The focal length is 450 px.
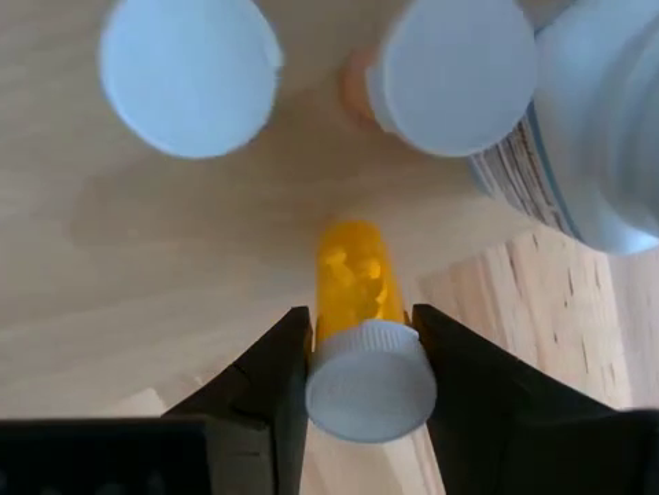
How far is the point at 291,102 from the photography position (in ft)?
0.41

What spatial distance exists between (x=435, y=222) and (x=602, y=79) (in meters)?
0.07

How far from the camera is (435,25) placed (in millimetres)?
67

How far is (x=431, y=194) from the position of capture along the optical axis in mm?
136

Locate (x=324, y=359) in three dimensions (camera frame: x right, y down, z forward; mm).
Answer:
(-1, 20, 81)

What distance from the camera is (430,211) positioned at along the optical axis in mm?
137

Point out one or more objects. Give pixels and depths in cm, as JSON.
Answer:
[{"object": "white cap", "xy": [371, 389], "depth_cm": 8.1}, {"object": "big white bottle", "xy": [644, 124], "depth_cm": 6.2}]

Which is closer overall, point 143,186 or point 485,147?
point 485,147

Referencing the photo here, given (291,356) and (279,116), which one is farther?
(279,116)

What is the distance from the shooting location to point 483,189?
13.5 cm

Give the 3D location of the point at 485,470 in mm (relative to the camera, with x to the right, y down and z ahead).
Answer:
(23, 33, 66)

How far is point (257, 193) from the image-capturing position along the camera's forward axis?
0.428 ft

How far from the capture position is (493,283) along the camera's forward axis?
0.20 meters

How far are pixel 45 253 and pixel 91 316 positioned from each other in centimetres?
2.3

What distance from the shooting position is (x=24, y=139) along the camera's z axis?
0.394 feet

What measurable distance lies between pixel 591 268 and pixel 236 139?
0.619ft

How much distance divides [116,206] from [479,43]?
0.348ft

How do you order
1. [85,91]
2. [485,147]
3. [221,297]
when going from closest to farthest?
1. [485,147]
2. [85,91]
3. [221,297]
